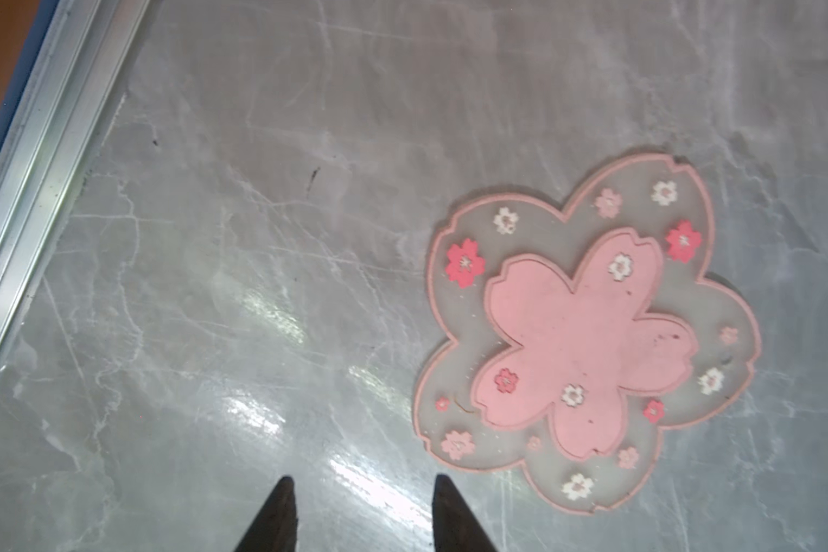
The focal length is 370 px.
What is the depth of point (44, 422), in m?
0.171
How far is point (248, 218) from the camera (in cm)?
15.2
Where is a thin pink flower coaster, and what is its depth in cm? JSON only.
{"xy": [600, 348], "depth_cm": 16.3}
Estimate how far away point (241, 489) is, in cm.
17.8
